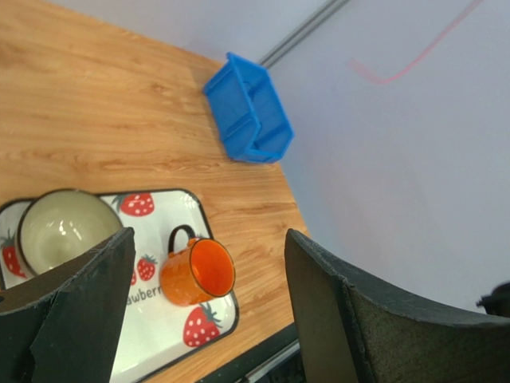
### If you guide a person sharing the camera's view toward the tray at (160, 326) by clock directions, with 12 straight ahead, is it closer to 3 o'clock or 9 o'clock?
9 o'clock

### Suppose the picture is rotated 270 degrees counterclockwise. Is the beige bowl at (68, 221) then in the bottom or top half?
top

